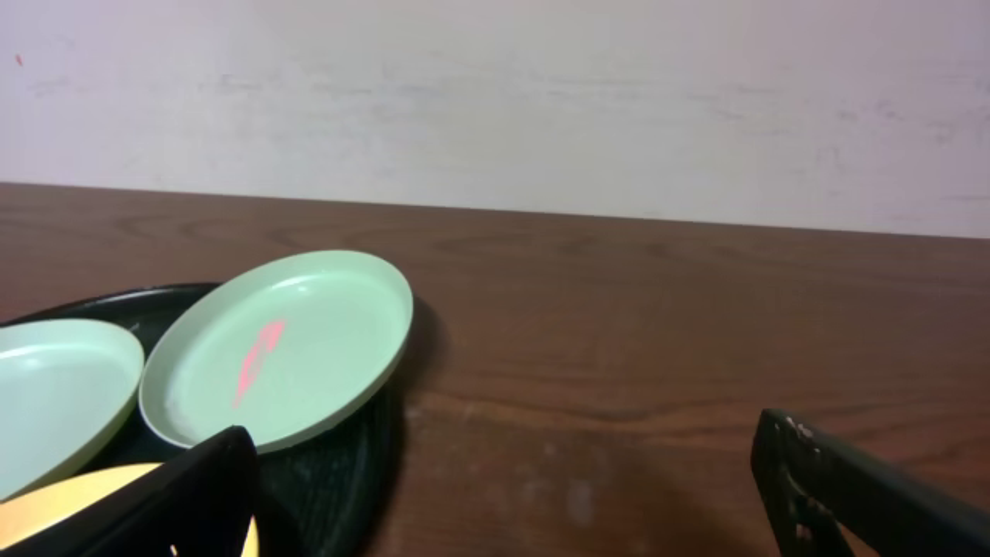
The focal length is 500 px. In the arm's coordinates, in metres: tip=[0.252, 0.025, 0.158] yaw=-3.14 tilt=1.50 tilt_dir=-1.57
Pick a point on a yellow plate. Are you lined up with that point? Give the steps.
Yellow plate: at (42, 508)
Going straight down, the gripper lands: below the image
Gap right in the image ~ -0.227 m
Gap up in the image ~ 0.096 m
Image right, in the arm's axes = (cos(yaw), sin(yaw)) = (cos(-3.14), sin(-3.14)) = (-1.000, -0.002)
Image up, in the arm's axes = (-sin(yaw), cos(yaw)) = (0.002, -1.000)
Move = gap right * image right + gap up * image up = -0.227 * (-1.000, -0.002) + 0.096 * (0.002, -1.000) = (0.227, -0.096) m
Goal = tip + move = (0.252, 0.025) + (0.227, -0.096) = (0.479, -0.071) m
Length of the move = sqrt(0.227**2 + (-0.096)**2) = 0.246 m
Lined up (within 0.02 m)? 0.246 >= 0.02, so no
